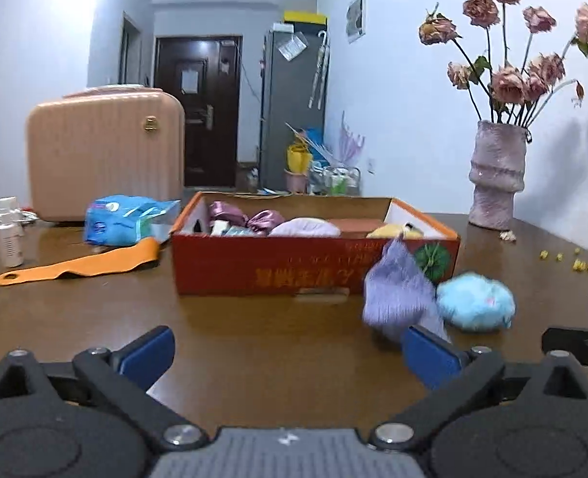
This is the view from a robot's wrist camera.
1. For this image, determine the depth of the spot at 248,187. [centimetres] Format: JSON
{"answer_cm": 427.4}
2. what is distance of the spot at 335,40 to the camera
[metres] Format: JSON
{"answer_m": 2.629}
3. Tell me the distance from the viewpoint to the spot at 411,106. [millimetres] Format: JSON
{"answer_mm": 1524}
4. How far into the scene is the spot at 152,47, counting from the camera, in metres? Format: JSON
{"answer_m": 3.912}
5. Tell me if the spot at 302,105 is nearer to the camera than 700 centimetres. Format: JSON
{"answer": true}
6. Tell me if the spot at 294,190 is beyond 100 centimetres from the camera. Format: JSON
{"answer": true}
